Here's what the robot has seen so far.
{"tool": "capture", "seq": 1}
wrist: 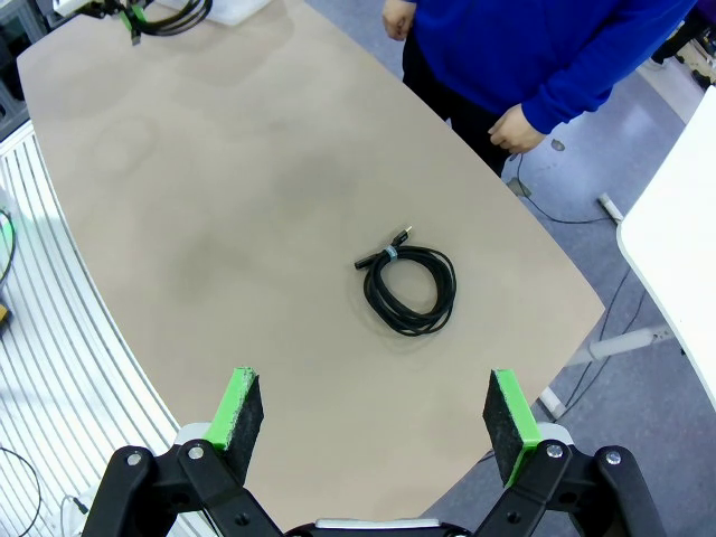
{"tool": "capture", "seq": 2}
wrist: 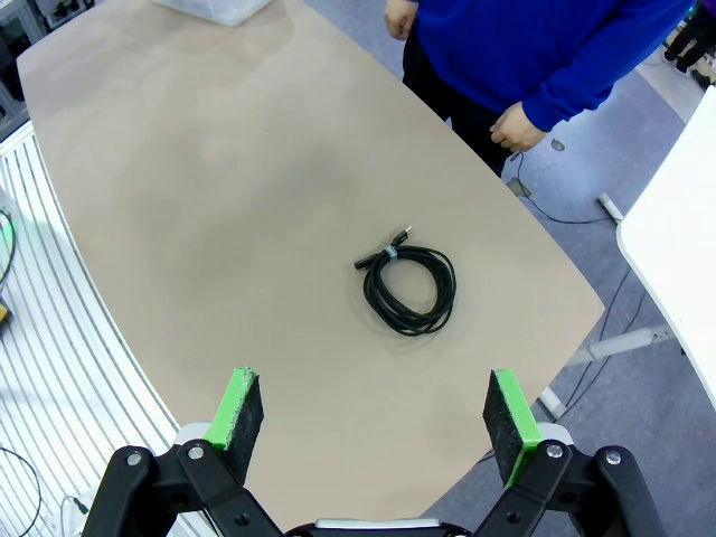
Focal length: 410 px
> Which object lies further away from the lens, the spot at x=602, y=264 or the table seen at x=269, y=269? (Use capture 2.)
The spot at x=602, y=264 is the more distant one.
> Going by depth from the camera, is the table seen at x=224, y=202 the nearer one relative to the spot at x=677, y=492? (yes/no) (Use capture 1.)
yes
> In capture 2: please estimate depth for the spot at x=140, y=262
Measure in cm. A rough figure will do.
Roughly 50 cm.
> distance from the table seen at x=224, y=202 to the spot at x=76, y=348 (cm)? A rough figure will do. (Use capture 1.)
It's about 38 cm.
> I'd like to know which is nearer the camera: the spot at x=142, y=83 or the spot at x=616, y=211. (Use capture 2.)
It's the spot at x=142, y=83.
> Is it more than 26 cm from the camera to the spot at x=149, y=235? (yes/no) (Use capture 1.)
yes
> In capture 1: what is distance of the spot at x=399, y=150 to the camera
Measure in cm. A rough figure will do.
62 cm or so.
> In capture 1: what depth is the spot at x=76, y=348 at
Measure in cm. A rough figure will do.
Depth: 58 cm.
